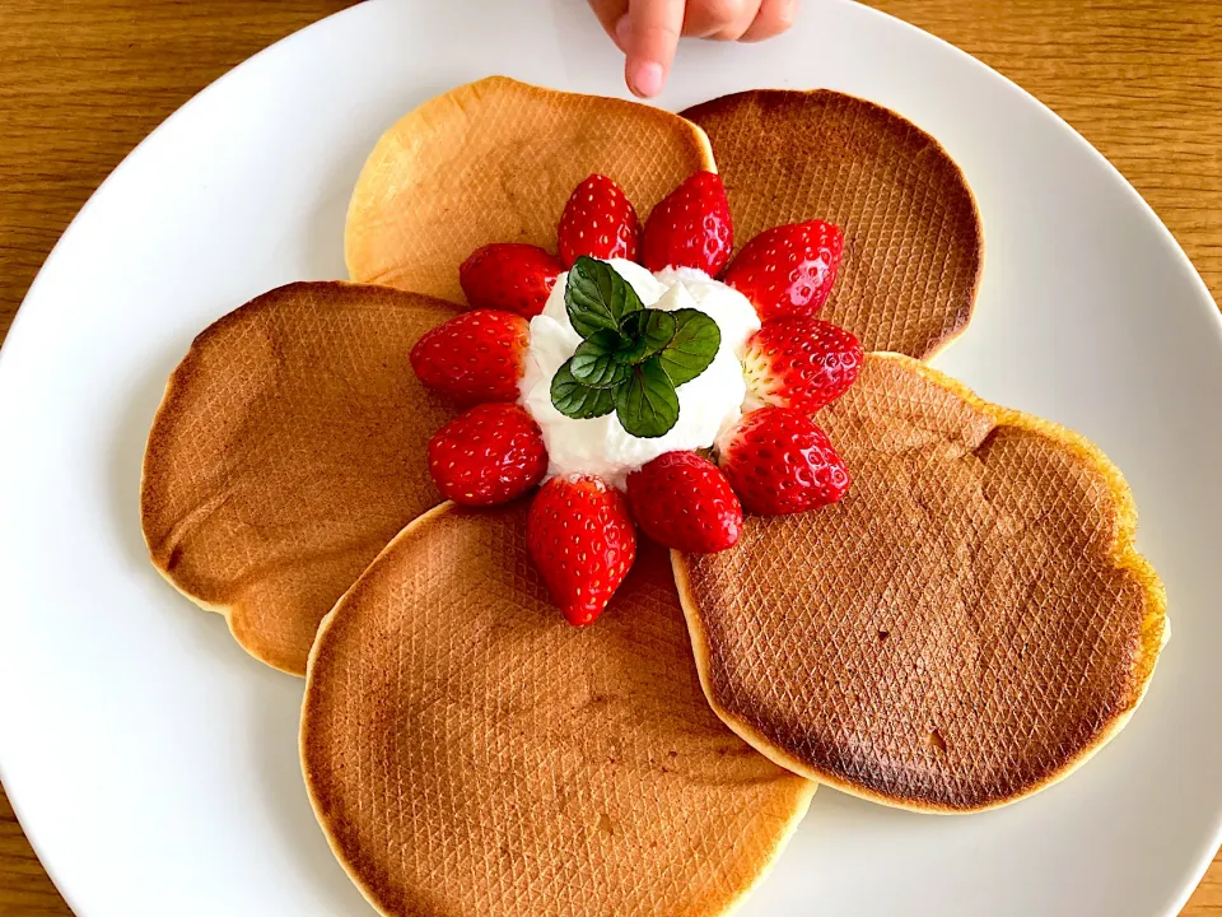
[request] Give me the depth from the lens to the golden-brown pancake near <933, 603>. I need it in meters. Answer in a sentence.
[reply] The distance from the camera to the golden-brown pancake near <933, 603> is 0.345 meters.
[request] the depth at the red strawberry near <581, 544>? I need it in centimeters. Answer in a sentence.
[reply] The red strawberry near <581, 544> lies at roughly 33.6 centimeters from the camera.
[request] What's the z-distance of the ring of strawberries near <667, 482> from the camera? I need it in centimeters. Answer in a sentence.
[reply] The camera sees the ring of strawberries near <667, 482> at a depth of 33.8 centimeters.
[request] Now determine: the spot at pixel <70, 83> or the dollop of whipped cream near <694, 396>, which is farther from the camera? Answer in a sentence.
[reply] Comparing the dollop of whipped cream near <694, 396> and the spot at pixel <70, 83>, the more distant object is the spot at pixel <70, 83>.
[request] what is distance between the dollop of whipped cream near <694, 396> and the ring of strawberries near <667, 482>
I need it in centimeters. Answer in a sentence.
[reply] As the crow flies, the dollop of whipped cream near <694, 396> to the ring of strawberries near <667, 482> is 2.0 centimeters.
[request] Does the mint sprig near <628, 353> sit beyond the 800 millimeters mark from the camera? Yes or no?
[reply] no
